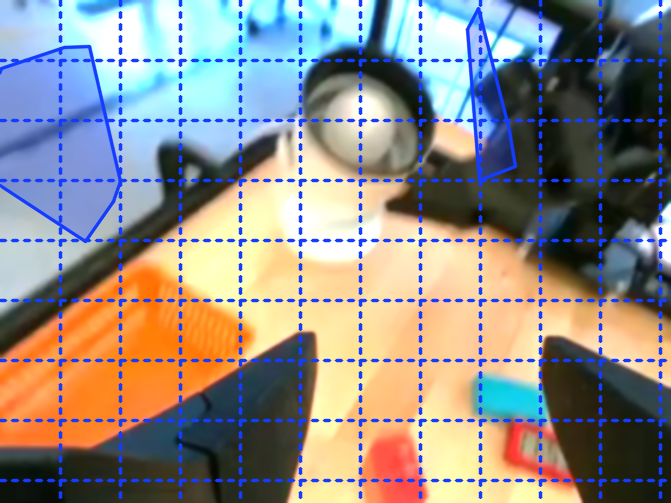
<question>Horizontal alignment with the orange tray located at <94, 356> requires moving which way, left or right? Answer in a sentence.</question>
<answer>To line up with the orange tray located at <94, 356>, the gripper must shift left.</answer>
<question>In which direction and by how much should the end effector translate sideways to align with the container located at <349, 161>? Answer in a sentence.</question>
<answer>Laterally, the container located at <349, 161> lies away from the gripper tips by 1.5 inches left.</answer>
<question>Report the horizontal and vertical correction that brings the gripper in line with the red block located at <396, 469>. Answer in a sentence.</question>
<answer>To center the red block located at <396, 469> on the tool axis, the gripper moves 0.1 inches left and 6.8 inches down.</answer>
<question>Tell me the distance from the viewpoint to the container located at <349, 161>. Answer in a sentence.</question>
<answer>The container located at <349, 161> appears at a camera distance of 15.3 inches.</answer>
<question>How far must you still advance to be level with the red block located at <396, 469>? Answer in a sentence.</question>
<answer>Counting only the direction the gripper points, the red block located at <396, 469> is ahead of the jaw tips by 6.1 inches.</answer>
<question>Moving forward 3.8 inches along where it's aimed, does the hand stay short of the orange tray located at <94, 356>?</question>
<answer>yes</answer>
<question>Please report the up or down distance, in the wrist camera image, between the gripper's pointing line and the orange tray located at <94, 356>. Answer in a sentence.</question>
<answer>The TCP, moving up or down in the tool frame to center on the orange tray located at <94, 356>, needs to go 5.0 inches down.</answer>
